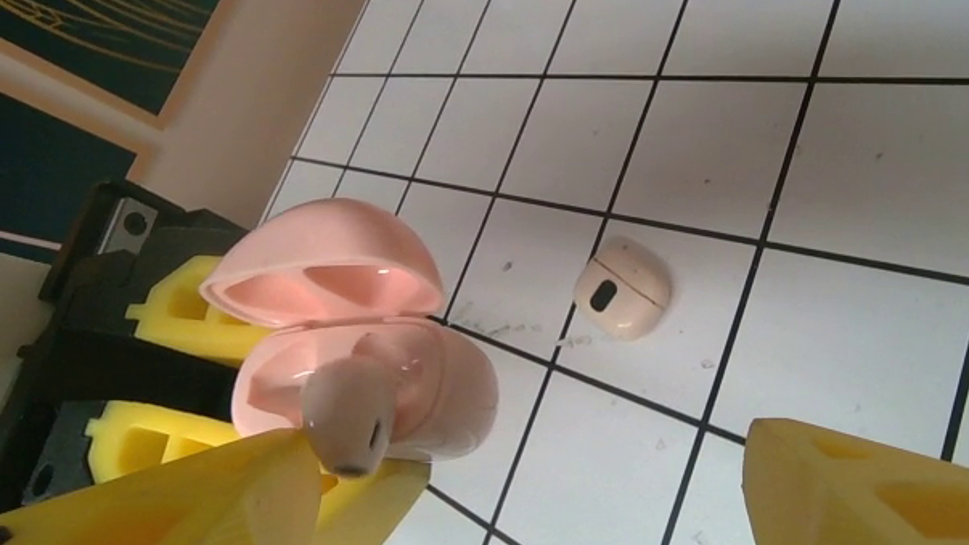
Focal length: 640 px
(1) If the case lid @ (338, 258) were nudged slightly to the left from the camera's view, would the case lid and the white floor tile @ (590, 497) end up closer together or further apart?
Solution: further apart
(2) Sweeping a sheet leftward across the whole view, which ends up covered last: the case lid or the white floor tile @ (590, 497)?
Solution: the case lid
(3) If someone wrongly assumed the case lid and the white floor tile @ (590, 497) were equally far from the camera, would they underestimate or overestimate how big the case lid is compared with the white floor tile @ (590, 497)?
Solution: overestimate
(4) Cropping away the upper part of the picture bit by bit, which of the case lid or the white floor tile @ (590, 497) is the last to remain?
Solution: the white floor tile
